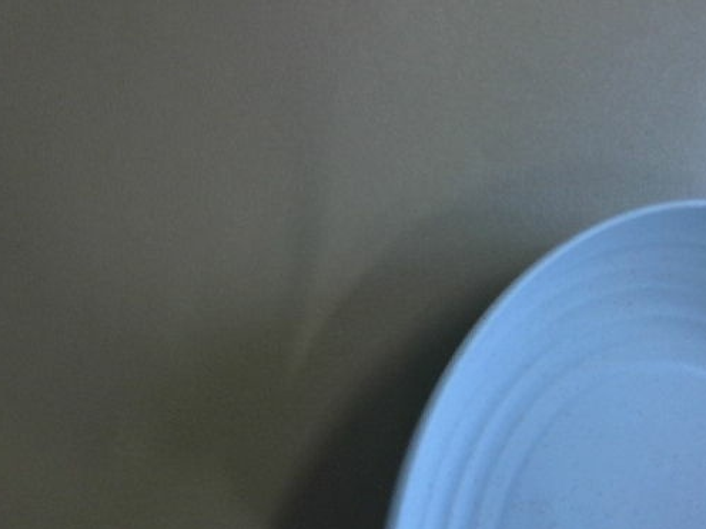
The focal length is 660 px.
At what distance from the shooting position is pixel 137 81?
0.167 m

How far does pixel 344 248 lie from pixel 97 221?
0.211ft

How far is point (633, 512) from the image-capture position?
19.7cm

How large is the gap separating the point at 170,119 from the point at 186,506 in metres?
0.099

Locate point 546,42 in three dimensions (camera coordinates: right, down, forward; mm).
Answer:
(59, -68, 208)

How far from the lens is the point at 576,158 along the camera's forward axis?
0.209 metres

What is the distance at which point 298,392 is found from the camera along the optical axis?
176mm

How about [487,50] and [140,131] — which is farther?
[487,50]

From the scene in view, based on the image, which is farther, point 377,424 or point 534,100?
point 534,100

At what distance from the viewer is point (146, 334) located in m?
0.164

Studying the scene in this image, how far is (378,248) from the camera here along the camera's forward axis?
0.609ft

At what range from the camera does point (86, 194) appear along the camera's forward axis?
0.161 metres

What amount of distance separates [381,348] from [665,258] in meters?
0.086

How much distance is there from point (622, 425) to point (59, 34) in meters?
0.188

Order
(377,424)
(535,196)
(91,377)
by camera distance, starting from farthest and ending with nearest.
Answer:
1. (535,196)
2. (377,424)
3. (91,377)

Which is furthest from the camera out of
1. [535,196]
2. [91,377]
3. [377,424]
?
[535,196]

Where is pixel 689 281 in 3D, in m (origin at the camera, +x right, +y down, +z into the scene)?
(0.099, 0.005, 0.200)

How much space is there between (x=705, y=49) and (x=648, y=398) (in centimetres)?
11.9

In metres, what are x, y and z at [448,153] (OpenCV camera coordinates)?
(0.028, -0.032, 0.195)

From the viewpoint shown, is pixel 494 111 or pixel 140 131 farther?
pixel 494 111

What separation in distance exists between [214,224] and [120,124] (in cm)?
3.4

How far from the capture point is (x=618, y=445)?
7.76 inches

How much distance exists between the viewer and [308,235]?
0.588ft
